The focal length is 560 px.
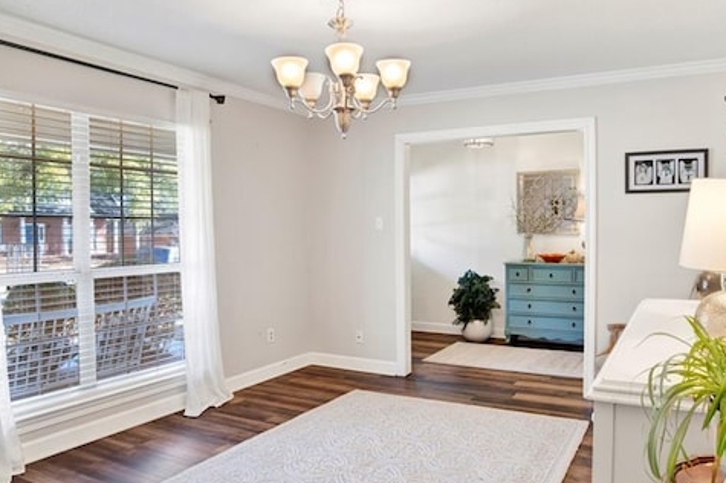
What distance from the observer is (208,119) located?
431 cm

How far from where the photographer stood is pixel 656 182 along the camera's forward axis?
4.01 m

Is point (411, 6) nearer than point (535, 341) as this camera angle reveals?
Yes

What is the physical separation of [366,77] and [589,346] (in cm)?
282

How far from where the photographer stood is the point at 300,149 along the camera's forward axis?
5.45 m

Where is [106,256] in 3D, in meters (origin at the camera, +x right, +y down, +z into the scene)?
(-1.68, 0.09, 3.85)

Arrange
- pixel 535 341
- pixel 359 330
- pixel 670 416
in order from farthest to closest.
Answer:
1. pixel 535 341
2. pixel 359 330
3. pixel 670 416

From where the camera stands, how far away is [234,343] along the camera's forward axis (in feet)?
15.6

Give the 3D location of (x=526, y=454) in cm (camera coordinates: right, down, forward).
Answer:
(94, 122, 322)

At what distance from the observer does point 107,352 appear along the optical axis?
388 centimetres

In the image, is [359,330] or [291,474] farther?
[359,330]

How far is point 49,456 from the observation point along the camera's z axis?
3.48m

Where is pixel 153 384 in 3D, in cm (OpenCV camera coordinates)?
(-145, 100, 411)

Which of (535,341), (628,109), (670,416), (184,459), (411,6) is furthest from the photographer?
(535,341)

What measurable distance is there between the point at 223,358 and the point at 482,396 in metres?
2.07

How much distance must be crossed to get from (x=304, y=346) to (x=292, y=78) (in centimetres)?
341

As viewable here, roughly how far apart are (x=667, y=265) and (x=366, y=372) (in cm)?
274

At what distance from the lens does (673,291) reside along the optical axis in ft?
13.1

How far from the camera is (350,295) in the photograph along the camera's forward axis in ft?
17.7

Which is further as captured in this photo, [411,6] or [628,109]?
[628,109]

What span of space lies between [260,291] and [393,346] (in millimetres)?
1291

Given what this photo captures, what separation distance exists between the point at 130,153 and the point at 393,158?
7.17ft

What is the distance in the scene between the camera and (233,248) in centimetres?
472
